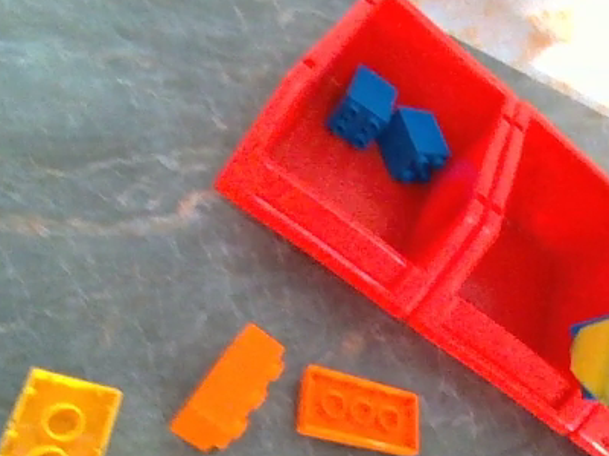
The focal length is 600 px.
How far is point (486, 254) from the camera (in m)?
0.429
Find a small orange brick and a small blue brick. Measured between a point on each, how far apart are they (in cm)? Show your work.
Small orange brick: at (346, 409), depth ≈ 29.1 cm
Small blue brick: at (413, 146), depth ≈ 38.9 cm
Gap across the image ≈ 15.5 cm
Depth gap = 38.9 - 29.1 = 9.8 cm
Total distance = √(gap across the image² + depth gap²) = √(15.5² + 9.8²) = 18.3 cm
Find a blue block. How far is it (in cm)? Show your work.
Position in the image: (366, 108)
Edge pixels: (347, 141), (381, 80)
Size in the image = √((381 - 347)² + (141 - 80)²) = 70 px
True size ≈ 4.6 cm
Depth = focal length · true size / size in the image = 600 · 4.6 / 70 = 39.4 cm
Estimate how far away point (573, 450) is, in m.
0.385
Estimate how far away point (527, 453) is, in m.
0.362
